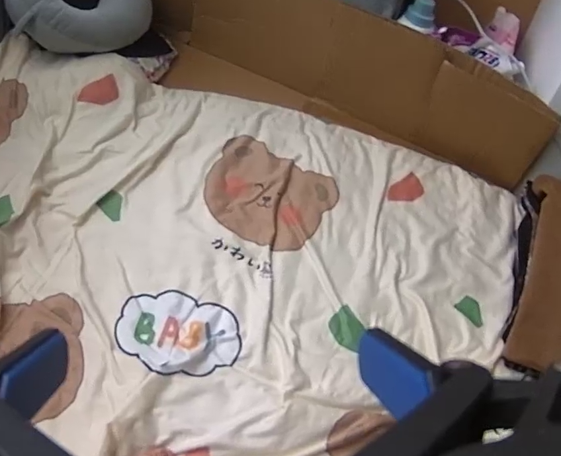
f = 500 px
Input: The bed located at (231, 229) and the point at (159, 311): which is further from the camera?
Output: the bed located at (231, 229)
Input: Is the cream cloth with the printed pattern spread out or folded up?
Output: It is spread out, with some wrinkles in it.
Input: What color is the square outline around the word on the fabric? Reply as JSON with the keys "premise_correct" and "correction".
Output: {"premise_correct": false, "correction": "The outline around the word is cloud-shaped, not square, and it is dark blue."}
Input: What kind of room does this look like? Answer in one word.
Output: Bedroom
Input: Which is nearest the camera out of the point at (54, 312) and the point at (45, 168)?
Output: the point at (54, 312)
